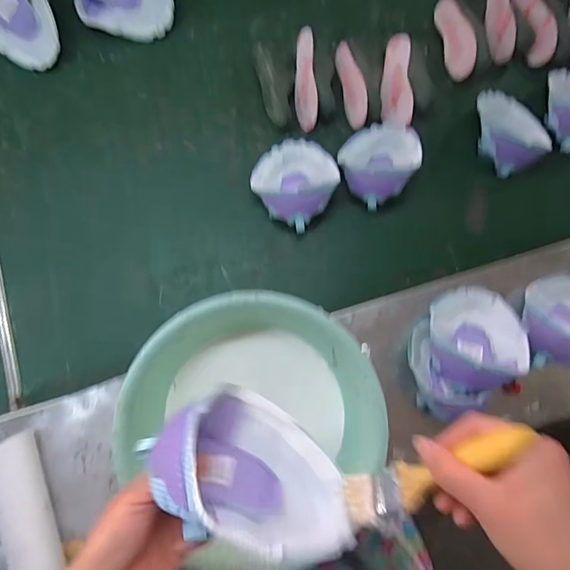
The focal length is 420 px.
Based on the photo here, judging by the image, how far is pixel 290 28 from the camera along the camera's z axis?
726 millimetres

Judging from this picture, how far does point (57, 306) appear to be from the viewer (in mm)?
632

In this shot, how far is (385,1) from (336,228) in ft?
1.37

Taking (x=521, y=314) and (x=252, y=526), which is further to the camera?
(x=521, y=314)

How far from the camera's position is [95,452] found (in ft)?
1.91

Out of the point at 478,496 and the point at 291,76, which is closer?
the point at 478,496

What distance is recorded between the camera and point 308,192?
2.028 feet

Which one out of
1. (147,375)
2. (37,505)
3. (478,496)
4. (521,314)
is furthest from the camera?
(521,314)

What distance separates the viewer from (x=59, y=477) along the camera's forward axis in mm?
563

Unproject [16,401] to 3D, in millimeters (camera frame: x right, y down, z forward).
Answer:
(-384, 167, 601)

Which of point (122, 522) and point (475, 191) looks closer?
point (122, 522)

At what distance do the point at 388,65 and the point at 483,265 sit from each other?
1.183 feet

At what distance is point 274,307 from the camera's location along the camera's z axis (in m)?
0.52

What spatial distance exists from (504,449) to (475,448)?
19 millimetres

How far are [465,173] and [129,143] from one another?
1.785 ft

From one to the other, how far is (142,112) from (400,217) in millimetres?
451

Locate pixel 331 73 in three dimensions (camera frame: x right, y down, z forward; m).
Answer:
(0.075, -0.342, 0.680)

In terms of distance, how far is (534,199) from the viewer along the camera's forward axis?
2.326 ft

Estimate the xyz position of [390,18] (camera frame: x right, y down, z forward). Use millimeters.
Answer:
(183, -462, 728)

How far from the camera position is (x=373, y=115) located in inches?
26.48

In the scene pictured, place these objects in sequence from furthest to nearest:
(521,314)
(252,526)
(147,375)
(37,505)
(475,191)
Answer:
(475,191), (521,314), (37,505), (147,375), (252,526)

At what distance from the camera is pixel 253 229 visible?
26.01 inches

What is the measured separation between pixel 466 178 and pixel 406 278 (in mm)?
190
